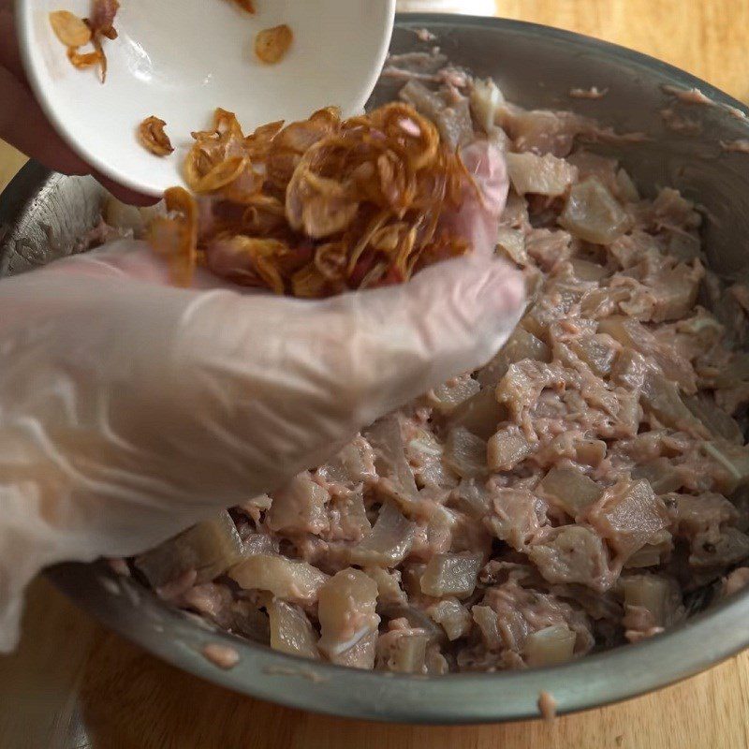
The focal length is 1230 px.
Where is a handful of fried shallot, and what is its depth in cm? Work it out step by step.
Pixel: (313, 201)
Edges: (153, 224), (473, 187)
Span in the image = √((473 - 153)² + (224 - 187)²) = 322 px
Real span ≈ 9.0 cm
Distance = focal length · real span / span in the image = 1230 · 9.0 / 322 = 34.4 cm
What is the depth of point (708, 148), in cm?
41.9
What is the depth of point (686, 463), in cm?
37.5
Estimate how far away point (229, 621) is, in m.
0.34
